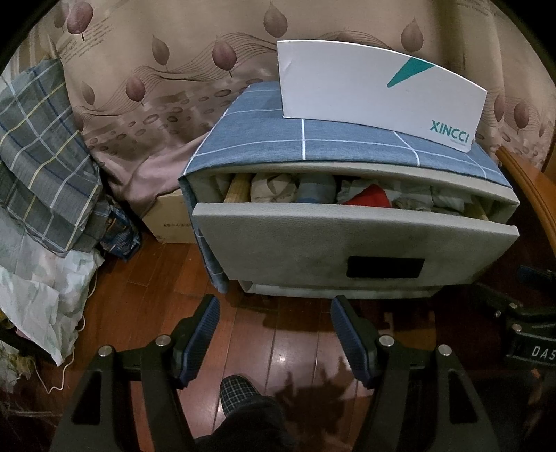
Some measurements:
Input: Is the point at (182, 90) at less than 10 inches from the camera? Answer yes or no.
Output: No.
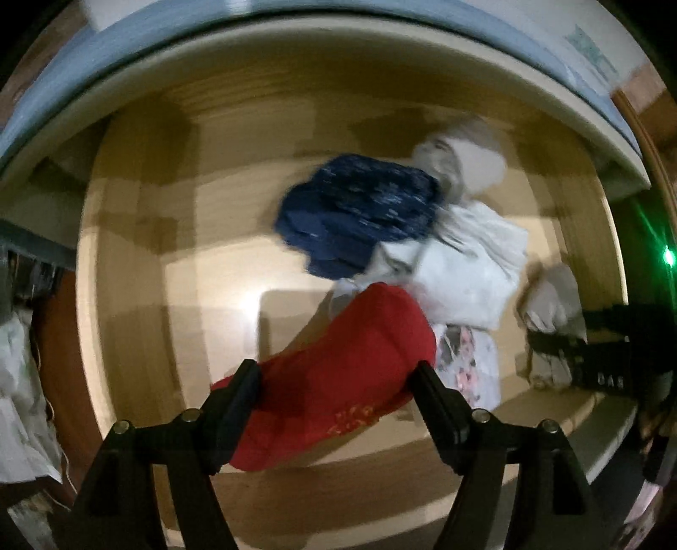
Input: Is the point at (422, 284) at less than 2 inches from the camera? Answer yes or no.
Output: No.
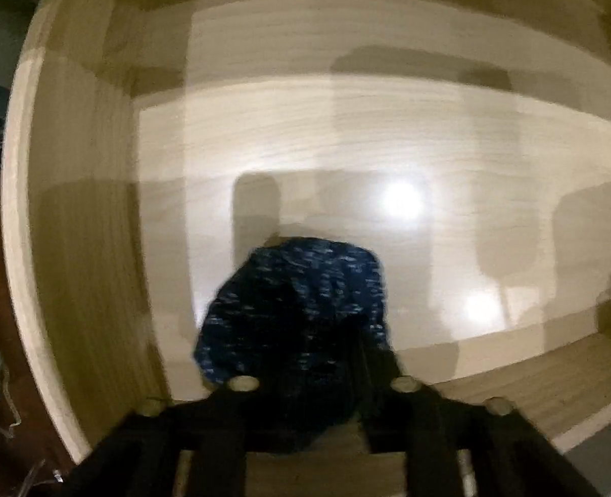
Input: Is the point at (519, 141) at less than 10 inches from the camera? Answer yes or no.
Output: Yes.
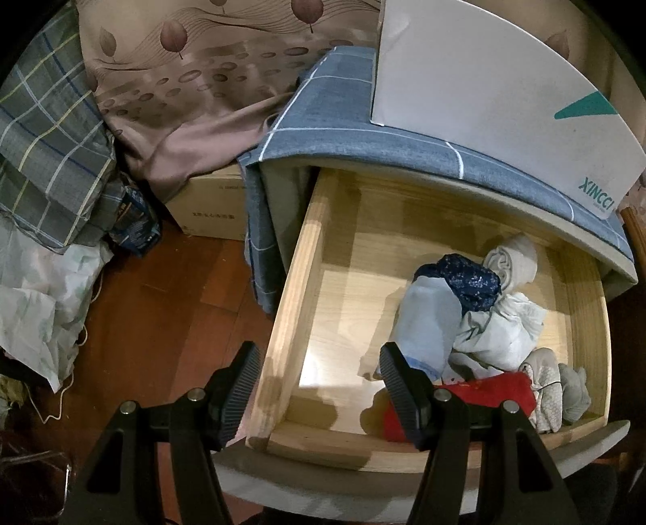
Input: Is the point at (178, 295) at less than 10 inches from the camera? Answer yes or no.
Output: No.
